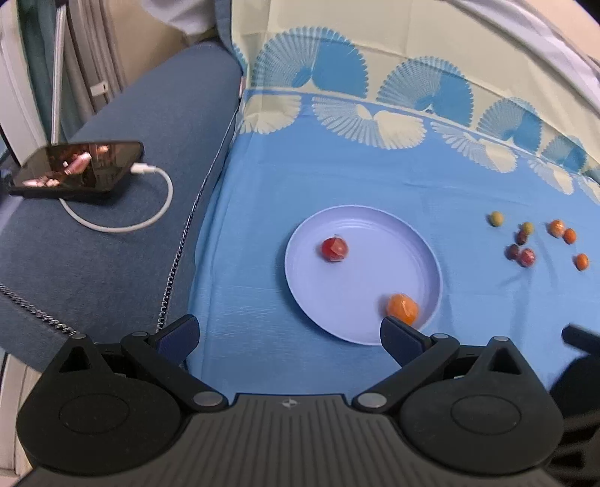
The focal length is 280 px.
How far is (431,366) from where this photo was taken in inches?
2.85

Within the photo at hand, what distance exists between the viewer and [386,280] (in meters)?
0.34

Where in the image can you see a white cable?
[123, 230]

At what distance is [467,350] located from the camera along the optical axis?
8.2 cm

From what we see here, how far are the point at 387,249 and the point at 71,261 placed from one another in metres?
0.36

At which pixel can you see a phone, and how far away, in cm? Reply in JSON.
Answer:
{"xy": [79, 169], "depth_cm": 19.6}

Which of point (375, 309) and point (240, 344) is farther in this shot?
point (375, 309)

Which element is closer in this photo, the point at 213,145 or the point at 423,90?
the point at 213,145

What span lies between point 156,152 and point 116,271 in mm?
143

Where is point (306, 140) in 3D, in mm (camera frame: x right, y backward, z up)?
(29, -526, 220)

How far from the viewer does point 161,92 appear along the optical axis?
336 millimetres

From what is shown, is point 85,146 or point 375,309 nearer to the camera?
point 85,146

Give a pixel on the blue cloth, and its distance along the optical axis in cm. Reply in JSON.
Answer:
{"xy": [263, 225], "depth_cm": 38.8}

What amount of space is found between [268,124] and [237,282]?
0.38m

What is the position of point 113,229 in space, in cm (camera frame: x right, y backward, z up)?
(-14.1, -18.6, 1.6)

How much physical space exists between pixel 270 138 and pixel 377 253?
0.32 metres

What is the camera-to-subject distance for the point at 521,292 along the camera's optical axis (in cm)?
32.9

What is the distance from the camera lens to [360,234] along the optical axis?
0.38 m

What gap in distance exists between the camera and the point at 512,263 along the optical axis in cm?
36.6

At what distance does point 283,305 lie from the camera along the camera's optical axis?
1.037ft
